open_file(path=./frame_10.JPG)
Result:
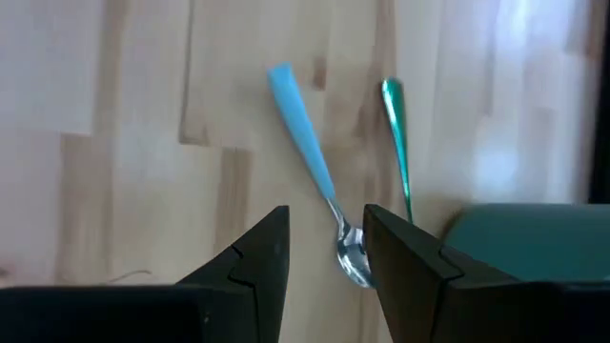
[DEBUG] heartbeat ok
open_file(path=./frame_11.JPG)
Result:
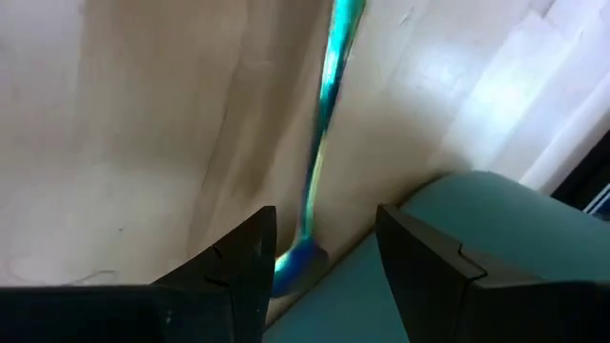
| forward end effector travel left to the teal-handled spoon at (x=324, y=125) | 1.6 cm. |
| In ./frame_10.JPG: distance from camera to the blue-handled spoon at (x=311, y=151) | 19.9 cm. |
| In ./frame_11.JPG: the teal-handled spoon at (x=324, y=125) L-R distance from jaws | Left 0.3 cm. |
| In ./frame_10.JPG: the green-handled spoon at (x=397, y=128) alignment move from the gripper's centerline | Right 5.7 cm / up 0.6 cm. |
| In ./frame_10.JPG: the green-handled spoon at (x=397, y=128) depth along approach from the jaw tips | 12.1 cm. |
